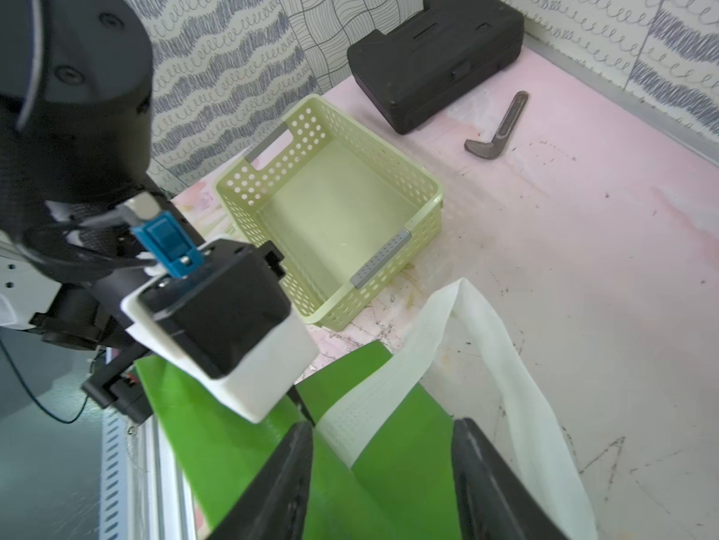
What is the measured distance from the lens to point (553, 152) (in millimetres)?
387

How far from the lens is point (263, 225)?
51.0 centimetres

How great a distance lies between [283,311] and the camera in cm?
9.9

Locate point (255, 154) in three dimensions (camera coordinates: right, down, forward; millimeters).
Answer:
(-159, -168, 479)

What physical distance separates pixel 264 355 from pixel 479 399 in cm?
28.3

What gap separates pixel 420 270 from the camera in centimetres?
38.9

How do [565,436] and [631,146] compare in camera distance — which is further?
[631,146]

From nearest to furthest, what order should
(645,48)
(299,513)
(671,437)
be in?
1. (299,513)
2. (671,437)
3. (645,48)

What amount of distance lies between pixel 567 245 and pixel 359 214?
27.5cm

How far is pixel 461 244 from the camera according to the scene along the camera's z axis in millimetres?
384

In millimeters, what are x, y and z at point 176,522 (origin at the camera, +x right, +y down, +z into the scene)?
(-212, 275, 375)

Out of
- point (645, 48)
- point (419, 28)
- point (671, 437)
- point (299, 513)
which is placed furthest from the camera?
point (419, 28)

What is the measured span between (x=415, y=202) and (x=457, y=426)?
361 millimetres

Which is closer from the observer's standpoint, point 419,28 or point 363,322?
point 363,322

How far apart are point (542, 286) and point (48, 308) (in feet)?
1.845

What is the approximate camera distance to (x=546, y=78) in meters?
0.435

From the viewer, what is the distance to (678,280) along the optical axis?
286 mm

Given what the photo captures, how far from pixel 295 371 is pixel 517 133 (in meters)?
0.455

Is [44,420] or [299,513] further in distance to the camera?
[44,420]

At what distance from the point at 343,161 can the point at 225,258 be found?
1.467 ft

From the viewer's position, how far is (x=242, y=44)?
0.540 metres

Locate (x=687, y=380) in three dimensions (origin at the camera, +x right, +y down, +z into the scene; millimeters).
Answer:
(300, 94, 257)

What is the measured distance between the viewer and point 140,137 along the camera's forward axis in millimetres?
132
